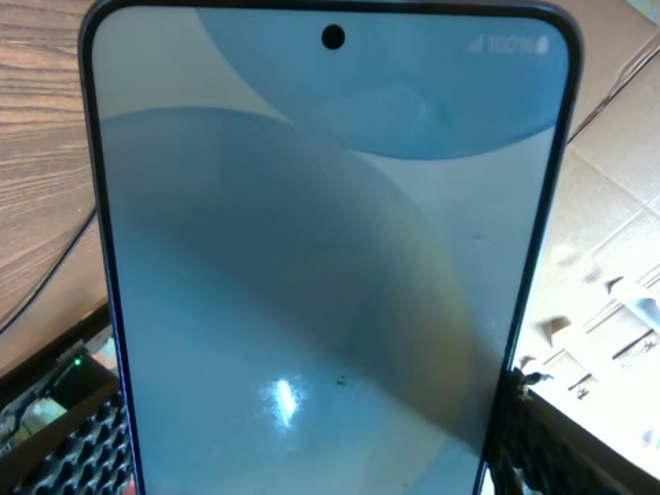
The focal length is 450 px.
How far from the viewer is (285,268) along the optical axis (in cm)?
8.0

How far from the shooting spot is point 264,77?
0.067m

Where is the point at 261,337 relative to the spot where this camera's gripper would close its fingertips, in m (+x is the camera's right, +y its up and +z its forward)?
(-0.004, 0.017, -0.010)

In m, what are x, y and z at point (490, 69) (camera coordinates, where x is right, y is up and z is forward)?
(0.024, 0.026, 0.068)

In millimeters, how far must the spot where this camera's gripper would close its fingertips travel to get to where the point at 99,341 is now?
521

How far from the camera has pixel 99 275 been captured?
49.0 centimetres

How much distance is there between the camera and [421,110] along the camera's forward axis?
0.229ft

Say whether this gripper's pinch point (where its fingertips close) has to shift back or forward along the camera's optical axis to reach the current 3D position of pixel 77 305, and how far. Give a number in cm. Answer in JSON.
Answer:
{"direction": "forward", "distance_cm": 39.3}

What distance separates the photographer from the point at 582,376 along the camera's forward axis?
100.1 cm

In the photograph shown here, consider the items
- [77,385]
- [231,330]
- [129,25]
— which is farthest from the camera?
[77,385]

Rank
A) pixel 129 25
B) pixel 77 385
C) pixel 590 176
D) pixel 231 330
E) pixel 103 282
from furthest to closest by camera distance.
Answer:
pixel 590 176, pixel 103 282, pixel 77 385, pixel 231 330, pixel 129 25

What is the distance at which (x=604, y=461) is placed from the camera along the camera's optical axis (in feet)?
0.234

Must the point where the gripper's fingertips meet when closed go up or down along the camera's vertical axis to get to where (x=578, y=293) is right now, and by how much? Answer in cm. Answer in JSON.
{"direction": "down", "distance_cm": 5.9}

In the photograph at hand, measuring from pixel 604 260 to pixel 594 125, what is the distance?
0.262 meters

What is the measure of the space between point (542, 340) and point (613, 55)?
0.561 m

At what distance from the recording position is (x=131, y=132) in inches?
2.72

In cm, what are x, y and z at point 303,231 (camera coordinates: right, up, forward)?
(-0.5, 0.3, 7.7)

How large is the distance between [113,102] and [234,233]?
1.11 inches

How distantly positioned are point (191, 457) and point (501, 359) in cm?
6.7

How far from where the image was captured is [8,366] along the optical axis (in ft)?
1.384

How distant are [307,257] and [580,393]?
113.5 centimetres

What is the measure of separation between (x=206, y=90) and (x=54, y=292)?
424 millimetres

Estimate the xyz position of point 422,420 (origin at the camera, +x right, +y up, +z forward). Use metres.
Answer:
(0.019, -0.035, 0.093)

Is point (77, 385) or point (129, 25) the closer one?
point (129, 25)

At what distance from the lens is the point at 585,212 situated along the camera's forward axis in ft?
2.894

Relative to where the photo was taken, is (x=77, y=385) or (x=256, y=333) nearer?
(x=256, y=333)
